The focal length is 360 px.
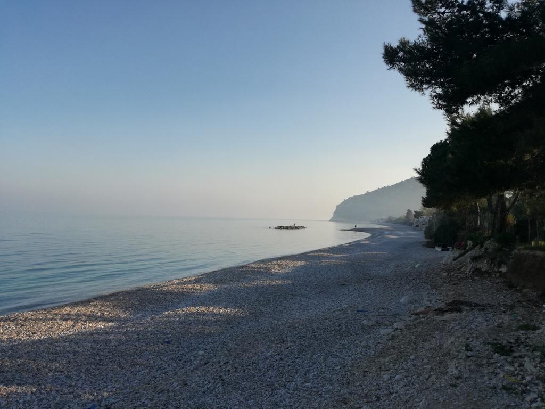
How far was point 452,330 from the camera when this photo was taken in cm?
754

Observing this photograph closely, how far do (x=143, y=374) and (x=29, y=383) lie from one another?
7.15 feet

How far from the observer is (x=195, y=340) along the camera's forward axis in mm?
9555

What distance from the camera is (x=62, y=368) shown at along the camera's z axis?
311 inches

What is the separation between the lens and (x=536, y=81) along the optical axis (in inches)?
367

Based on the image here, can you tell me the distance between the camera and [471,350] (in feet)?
20.2

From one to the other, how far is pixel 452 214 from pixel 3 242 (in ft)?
166

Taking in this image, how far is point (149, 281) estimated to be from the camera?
882 inches

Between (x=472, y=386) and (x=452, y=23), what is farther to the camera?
(x=452, y=23)

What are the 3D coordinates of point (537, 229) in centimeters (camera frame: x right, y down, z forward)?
(1100, 105, 1490)

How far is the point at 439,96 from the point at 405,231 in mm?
67402

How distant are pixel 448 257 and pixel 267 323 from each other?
479 inches

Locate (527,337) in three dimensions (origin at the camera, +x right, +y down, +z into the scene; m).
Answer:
(4.64, 2.42, 6.54)

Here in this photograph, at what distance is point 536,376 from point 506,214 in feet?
46.3

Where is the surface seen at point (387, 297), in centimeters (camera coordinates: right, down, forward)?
(415, 336, 1302)

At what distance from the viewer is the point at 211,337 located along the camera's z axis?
31.6 ft

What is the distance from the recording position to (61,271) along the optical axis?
80.6 feet

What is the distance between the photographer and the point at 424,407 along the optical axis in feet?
15.8

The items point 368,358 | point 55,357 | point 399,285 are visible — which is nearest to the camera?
point 368,358

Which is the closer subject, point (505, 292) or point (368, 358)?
point (368, 358)

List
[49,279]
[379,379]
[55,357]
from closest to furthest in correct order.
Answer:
[379,379] < [55,357] < [49,279]

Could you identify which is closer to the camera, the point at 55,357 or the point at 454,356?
the point at 454,356

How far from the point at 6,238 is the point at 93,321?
47847 millimetres
